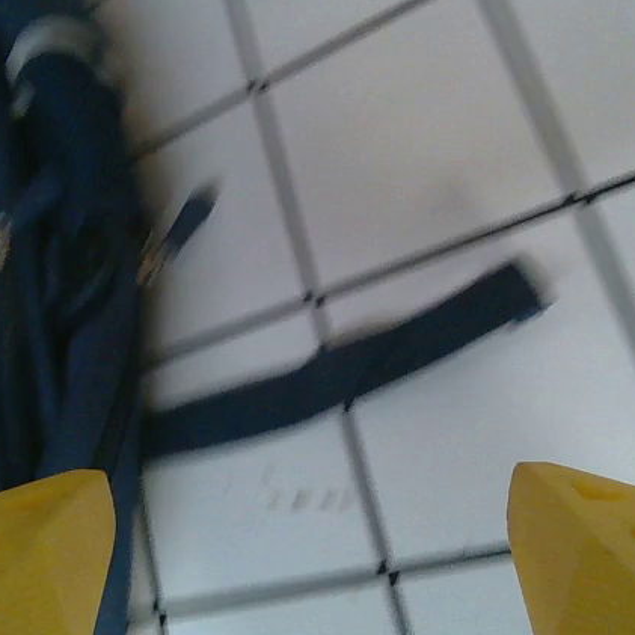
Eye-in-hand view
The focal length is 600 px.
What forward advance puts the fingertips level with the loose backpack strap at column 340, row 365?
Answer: 11.4 centimeters
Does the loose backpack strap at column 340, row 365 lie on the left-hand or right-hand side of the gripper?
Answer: right
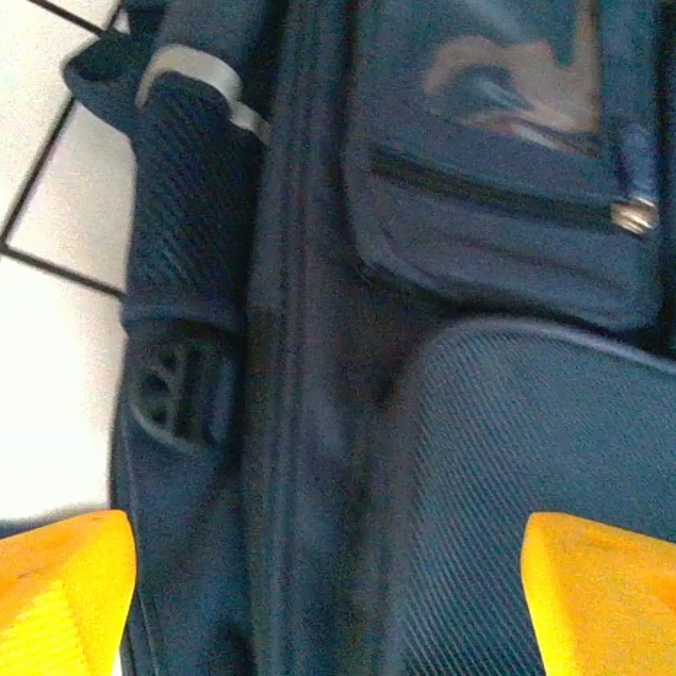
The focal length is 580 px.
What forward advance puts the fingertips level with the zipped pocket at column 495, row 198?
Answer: 11.1 centimeters
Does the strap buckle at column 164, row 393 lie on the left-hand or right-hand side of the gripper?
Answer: left
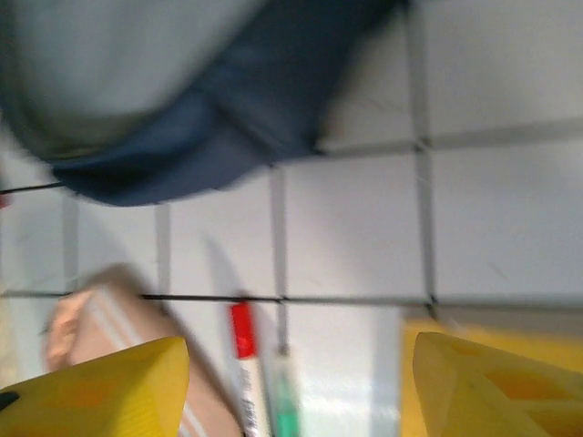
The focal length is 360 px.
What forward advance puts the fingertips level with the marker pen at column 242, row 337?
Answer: 11.9 centimeters
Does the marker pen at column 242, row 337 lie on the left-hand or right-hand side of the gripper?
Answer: left
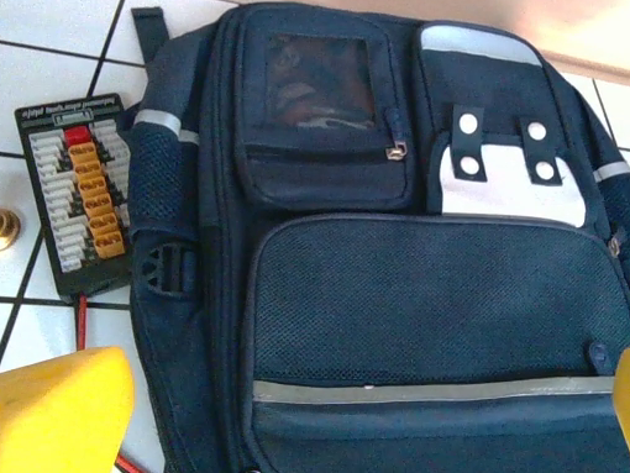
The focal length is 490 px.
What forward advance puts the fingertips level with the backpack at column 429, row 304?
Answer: 15.7 centimeters
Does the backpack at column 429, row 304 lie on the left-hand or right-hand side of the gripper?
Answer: right
